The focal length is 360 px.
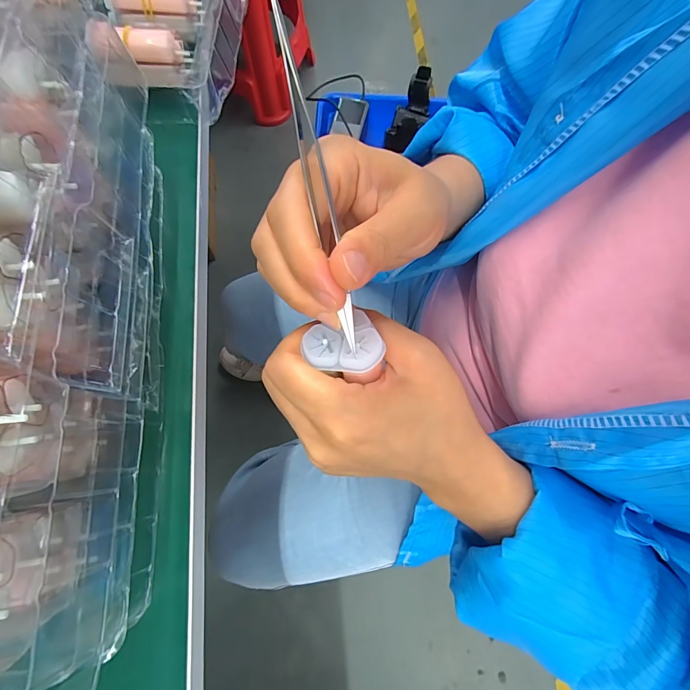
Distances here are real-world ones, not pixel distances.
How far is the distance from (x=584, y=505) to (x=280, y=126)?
1.343 metres

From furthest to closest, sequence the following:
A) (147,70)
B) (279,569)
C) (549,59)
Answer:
(279,569) → (147,70) → (549,59)

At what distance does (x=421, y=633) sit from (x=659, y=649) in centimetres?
75.3

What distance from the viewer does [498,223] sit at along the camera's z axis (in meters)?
0.204

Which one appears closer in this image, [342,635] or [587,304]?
[587,304]

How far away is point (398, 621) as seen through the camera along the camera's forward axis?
77.3 centimetres

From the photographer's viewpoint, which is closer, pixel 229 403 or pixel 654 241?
pixel 654 241

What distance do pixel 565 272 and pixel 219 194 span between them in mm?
1129

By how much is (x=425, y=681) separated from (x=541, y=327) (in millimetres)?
888

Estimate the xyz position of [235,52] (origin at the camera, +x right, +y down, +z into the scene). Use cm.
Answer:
(-8.8, -23.4, 28.8)

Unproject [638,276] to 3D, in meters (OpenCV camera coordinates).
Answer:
(0.127, -0.030, 0.156)

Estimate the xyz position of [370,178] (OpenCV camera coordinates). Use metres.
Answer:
(0.011, -0.073, 0.157)

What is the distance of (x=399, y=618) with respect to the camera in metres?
0.776

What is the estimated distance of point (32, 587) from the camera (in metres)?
0.138

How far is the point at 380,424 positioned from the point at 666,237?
14.0cm

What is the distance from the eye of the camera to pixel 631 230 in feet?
0.504

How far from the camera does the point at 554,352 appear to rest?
186mm

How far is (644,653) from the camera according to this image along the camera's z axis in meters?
0.178

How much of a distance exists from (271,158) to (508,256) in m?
1.174

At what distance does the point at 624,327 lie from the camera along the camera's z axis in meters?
0.166

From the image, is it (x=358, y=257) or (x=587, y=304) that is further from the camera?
(x=587, y=304)

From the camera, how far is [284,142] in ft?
3.980

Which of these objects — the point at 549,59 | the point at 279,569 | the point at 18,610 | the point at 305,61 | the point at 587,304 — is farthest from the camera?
the point at 305,61
